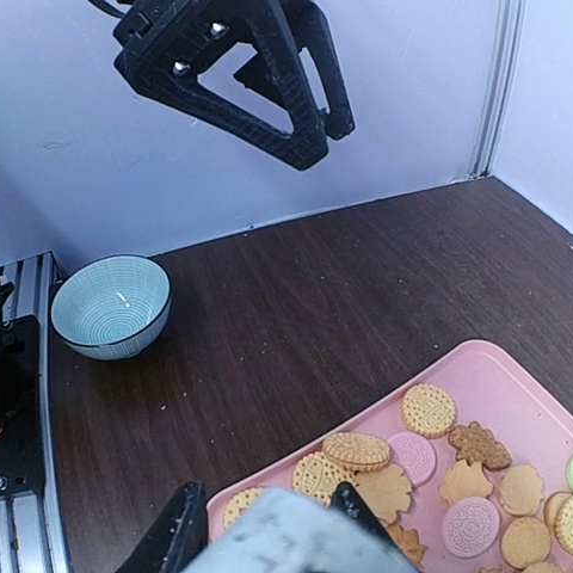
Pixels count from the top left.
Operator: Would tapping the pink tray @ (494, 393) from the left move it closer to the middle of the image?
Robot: no
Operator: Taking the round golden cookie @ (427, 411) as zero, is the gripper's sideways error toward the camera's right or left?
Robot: left
